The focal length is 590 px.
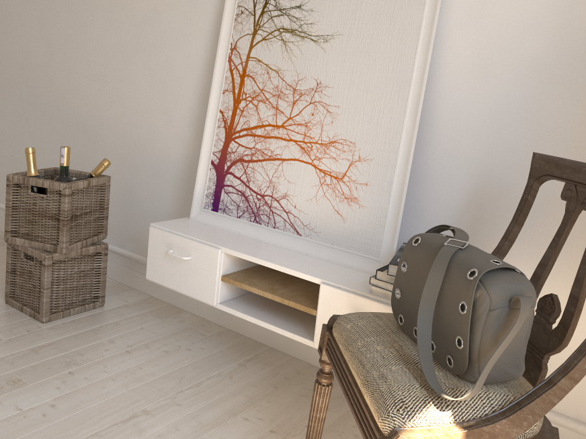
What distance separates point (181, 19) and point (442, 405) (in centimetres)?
191

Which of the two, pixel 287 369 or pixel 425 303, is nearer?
pixel 425 303

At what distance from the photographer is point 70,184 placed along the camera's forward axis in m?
2.23

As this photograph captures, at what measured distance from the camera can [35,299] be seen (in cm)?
233

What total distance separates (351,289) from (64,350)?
1.08 metres

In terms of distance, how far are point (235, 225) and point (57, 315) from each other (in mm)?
804

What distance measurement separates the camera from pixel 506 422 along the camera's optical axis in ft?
3.39

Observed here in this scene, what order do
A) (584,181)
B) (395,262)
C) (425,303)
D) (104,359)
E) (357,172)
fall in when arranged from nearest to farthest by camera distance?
(425,303)
(584,181)
(395,262)
(357,172)
(104,359)

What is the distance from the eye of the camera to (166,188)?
8.40 ft

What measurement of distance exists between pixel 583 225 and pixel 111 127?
2.04 meters

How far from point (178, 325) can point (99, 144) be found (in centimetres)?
98

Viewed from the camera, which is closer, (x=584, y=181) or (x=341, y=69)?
(x=584, y=181)

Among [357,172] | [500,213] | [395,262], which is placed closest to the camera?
[395,262]

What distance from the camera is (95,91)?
2776 mm

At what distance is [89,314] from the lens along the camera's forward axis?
2.43 meters

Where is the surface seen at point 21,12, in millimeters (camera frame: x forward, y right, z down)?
(3063, -1421, -1085)

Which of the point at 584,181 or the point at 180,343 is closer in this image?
the point at 584,181

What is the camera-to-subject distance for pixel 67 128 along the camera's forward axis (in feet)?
9.63

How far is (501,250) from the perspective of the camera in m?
1.44

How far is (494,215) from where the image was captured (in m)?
1.74

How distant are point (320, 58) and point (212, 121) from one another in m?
0.51

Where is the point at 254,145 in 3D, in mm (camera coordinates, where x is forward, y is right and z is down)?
(2090, -137, -261)

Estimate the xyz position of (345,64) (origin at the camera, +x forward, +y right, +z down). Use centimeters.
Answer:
(187, 17, -50)
